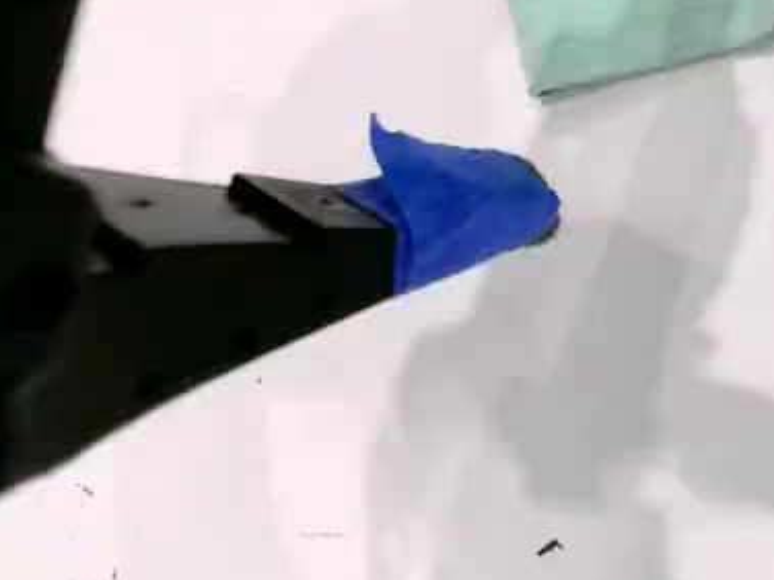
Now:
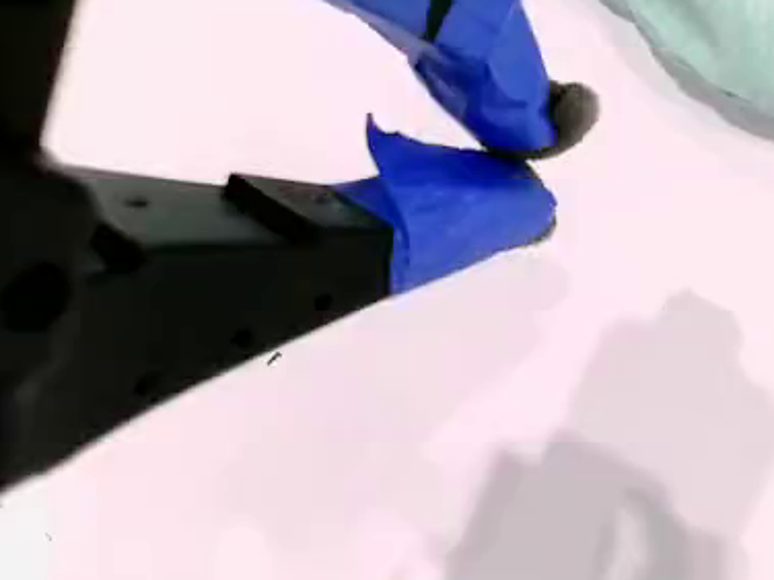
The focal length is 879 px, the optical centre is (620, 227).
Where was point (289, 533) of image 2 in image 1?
out of view
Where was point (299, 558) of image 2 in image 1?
out of view
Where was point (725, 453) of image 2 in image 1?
out of view
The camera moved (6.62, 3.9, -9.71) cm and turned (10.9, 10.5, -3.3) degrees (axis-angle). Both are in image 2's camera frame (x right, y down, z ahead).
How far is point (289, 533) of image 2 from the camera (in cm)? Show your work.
Match in image 1: out of view, so can't triangulate
Depth by eye ≈ 22.2 cm
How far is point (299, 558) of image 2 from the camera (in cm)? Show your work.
Match in image 1: out of view, so can't triangulate
Depth by eye ≈ 22.0 cm
